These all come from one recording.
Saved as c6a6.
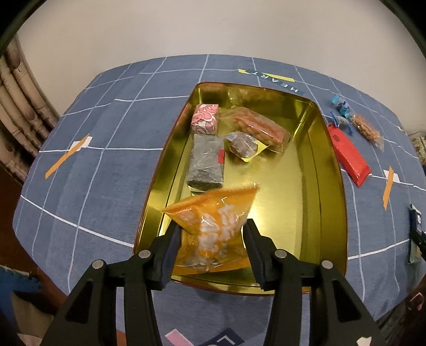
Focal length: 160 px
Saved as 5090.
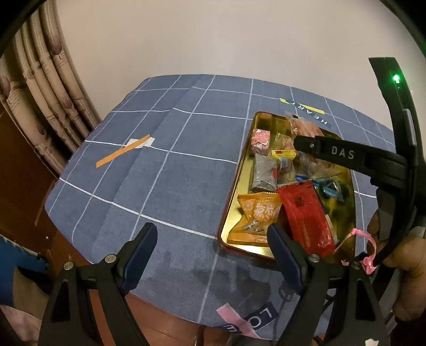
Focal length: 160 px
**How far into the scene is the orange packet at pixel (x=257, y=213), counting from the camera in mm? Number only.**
187

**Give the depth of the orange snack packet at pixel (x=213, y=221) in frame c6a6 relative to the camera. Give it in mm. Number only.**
100

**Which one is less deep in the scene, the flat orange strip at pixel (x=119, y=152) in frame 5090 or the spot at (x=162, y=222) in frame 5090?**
spot at (x=162, y=222) in frame 5090

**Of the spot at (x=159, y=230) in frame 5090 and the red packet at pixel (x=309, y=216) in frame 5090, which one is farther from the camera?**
spot at (x=159, y=230) in frame 5090

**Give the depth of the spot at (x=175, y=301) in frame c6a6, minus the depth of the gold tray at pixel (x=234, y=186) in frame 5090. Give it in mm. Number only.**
-65

